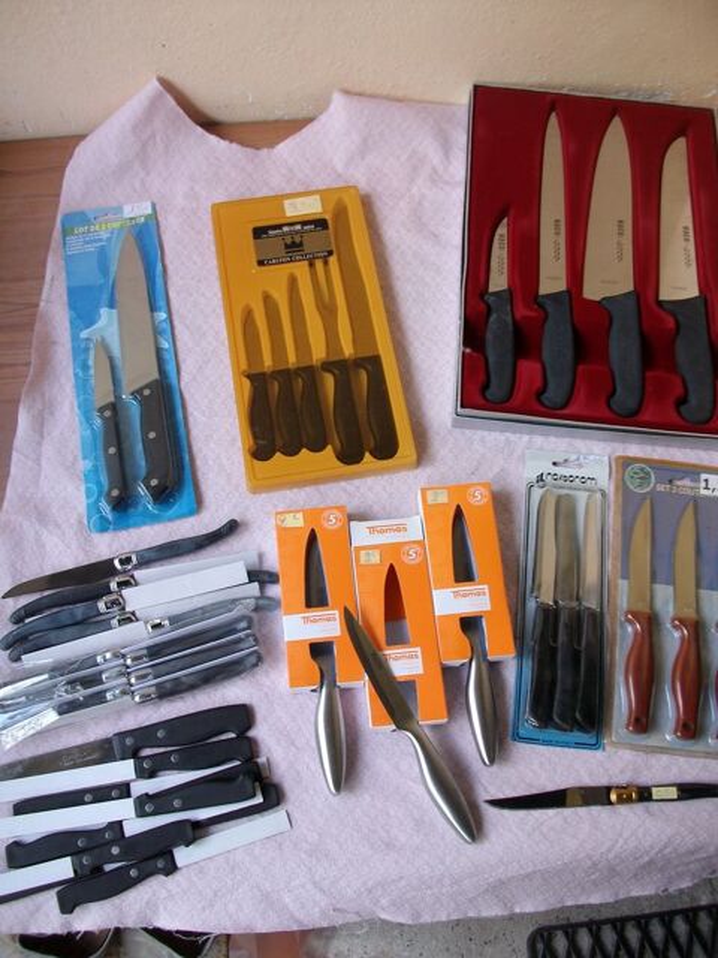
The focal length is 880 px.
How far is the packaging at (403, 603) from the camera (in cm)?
79.0
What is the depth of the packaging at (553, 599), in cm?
80.6
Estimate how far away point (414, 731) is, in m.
0.744
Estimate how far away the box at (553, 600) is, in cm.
80.6
